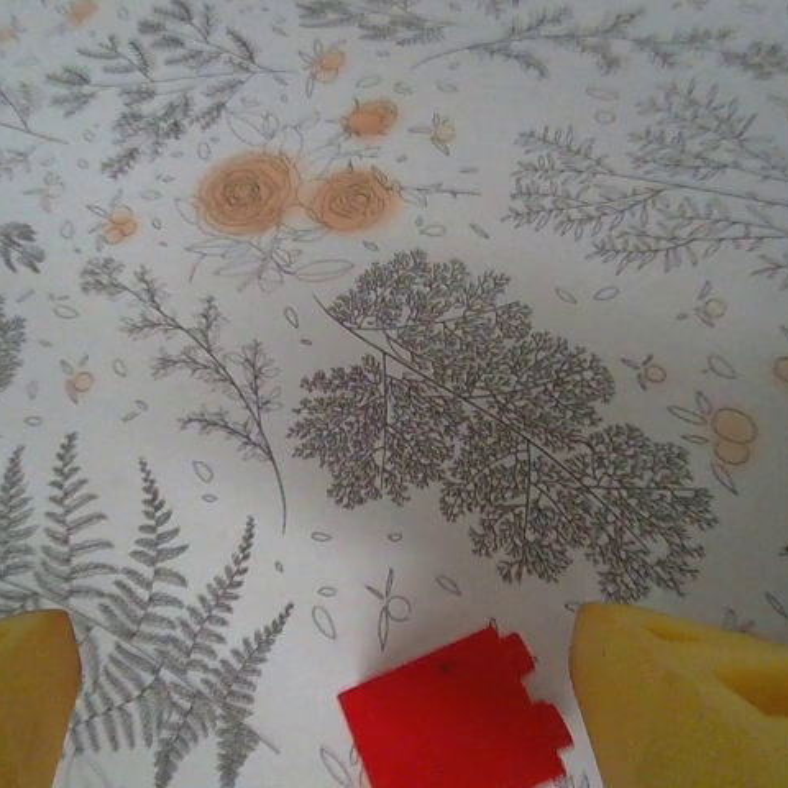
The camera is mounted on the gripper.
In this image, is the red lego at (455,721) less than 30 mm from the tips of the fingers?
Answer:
No.
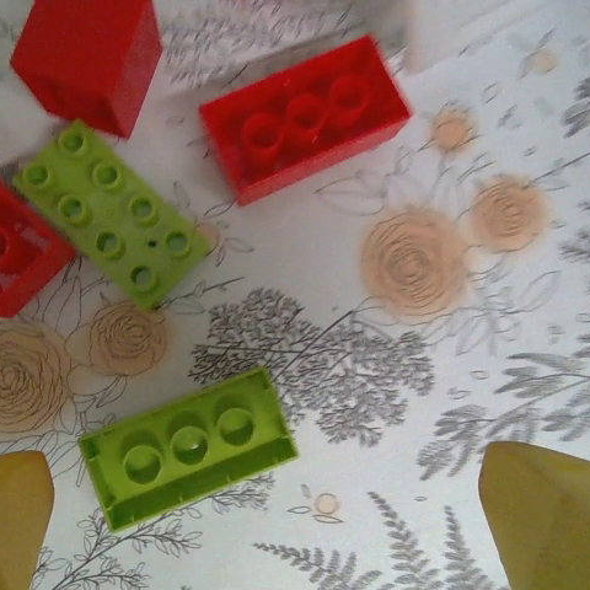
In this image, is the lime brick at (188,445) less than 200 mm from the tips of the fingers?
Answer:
Yes.
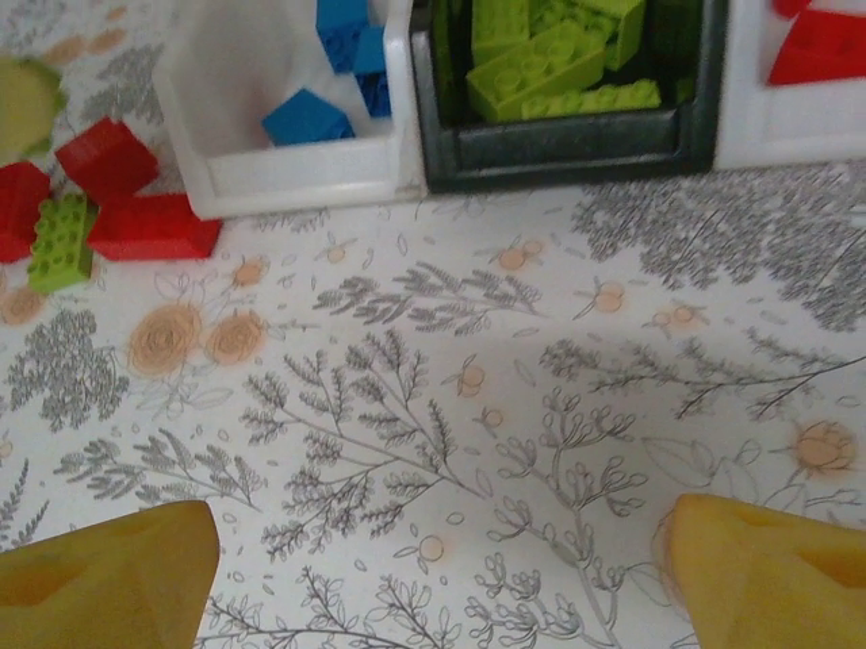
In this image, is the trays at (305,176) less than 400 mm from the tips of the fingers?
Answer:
Yes.
